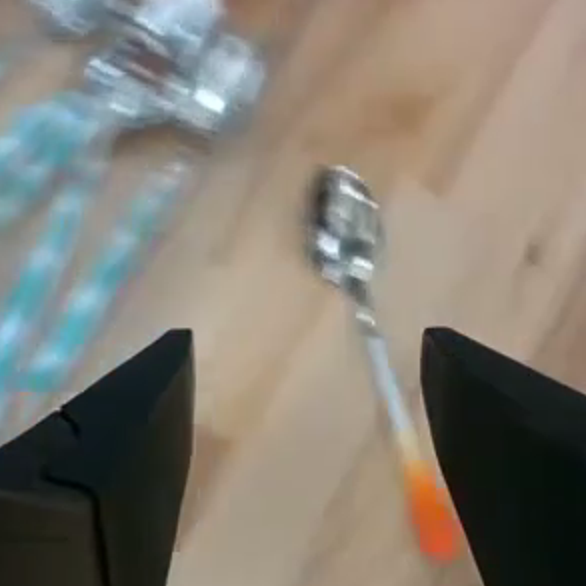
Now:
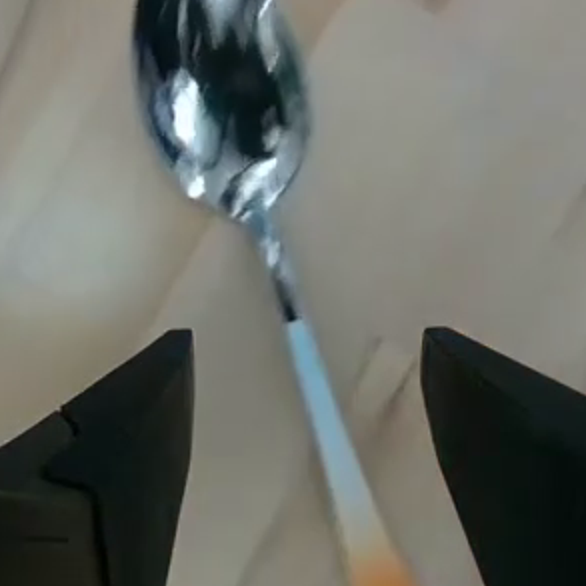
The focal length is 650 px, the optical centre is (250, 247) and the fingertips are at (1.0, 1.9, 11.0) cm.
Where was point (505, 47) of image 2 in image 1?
[474, 213]
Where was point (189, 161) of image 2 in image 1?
[324, 260]
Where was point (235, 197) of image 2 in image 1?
[346, 276]
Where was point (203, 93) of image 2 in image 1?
[333, 230]
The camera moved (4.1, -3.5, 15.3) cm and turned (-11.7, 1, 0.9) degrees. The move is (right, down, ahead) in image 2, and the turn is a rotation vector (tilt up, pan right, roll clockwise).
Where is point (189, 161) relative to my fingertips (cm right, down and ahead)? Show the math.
Match in image 1: (324, 260)
Lens distortion: small
With the camera's turn undone = (324, 260) rotated by (11.7, -1, -0.9) degrees = (313, 125)
Parallax in x = 313 - 189 = 124 px
Pixels from centre = 313 - 250 = 63 px
Depth = (focal length × move right - pixels from centre × move ahead) / parallax = (650 × 4.1 - 63 × 15.3) / 124 = (2665 - 963.9) / 124 = 1701.1 / 124 = 13.7 cm
Right of the camera = (x - centre x) × depth / focal length = (189 - 250) × 13.7 / 650 = -1.3 cm
Down from the camera = (y - centre y) × depth / focal length = (161 - 247) × 13.7 / 650 = -1.8 cm
Offset = (right, down, depth) - fingertips = (-1.3, -1.8, 13.7) - (1.0, 1.9, 11.0) = (-2.3, -3.7, 2.7) cm
Between the fingers? no
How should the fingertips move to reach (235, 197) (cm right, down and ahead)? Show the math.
Match in image 1: (346, 276)
Lens distortion: small
With the camera's turn undone = (346, 276) rotated by (11.7, -1, -0.9) degrees = (335, 141)
Parallax in x = 335 - 235 = 100 px
Pixels from centre = 335 - 250 = 85 px
Depth = (focal length × move right - pixels from centre × move ahead) / parallax = (650 × 4.1 - 85 × 15.3) / 100 = (2665 - 1300.5) / 100 = 1364.5 / 100 = 13.6 cm
Right of the camera = (x - centre x) × depth / focal length = (235 - 250) × 13.6 / 650 = -0.3 cm
Down from the camera = (y - centre y) × depth / focal length = (197 - 247) × 13.6 / 650 = -1.0 cm
Offset = (right, down, depth) - fingertips = (-0.3, -1.0, 13.6) - (1.0, 1.9, 11.0) = (-1.3, -2.9, 2.6) cm
Between the fingers? no
